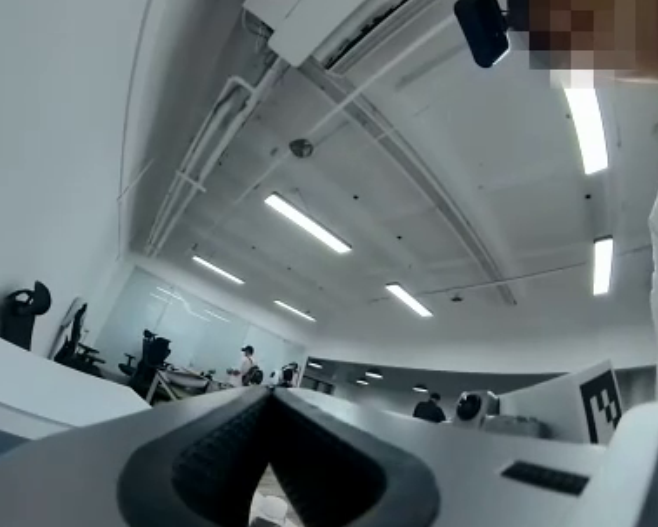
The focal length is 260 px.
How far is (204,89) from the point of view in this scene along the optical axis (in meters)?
2.105

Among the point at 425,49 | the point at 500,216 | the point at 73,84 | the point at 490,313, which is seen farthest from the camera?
the point at 490,313

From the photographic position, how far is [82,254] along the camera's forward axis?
1663mm

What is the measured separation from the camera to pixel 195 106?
2.293 metres

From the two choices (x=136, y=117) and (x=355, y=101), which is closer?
(x=136, y=117)

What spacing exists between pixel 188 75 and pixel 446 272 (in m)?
4.388

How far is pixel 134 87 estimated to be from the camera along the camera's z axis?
0.959 m

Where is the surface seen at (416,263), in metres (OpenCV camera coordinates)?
(1.446, -0.001, 4.350)

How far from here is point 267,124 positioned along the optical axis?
8.746 feet

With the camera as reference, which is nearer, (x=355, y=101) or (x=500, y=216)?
(x=355, y=101)

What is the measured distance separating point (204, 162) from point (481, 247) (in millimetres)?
3590

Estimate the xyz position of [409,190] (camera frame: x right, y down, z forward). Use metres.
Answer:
(0.966, -0.852, 3.071)

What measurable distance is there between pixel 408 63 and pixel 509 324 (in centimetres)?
467.1

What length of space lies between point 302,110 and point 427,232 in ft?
7.527

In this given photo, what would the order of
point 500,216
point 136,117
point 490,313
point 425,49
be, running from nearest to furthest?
1. point 136,117
2. point 425,49
3. point 500,216
4. point 490,313

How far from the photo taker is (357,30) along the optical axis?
48.28 inches

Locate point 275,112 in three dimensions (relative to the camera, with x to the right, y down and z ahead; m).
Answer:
(-0.505, -1.608, 2.507)

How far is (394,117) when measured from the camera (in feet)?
7.442

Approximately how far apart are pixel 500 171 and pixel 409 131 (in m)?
1.076

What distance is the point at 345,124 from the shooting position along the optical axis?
8.139 feet

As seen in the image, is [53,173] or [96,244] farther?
[96,244]

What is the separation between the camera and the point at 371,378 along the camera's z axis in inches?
223.82

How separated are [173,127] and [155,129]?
53.1 cm
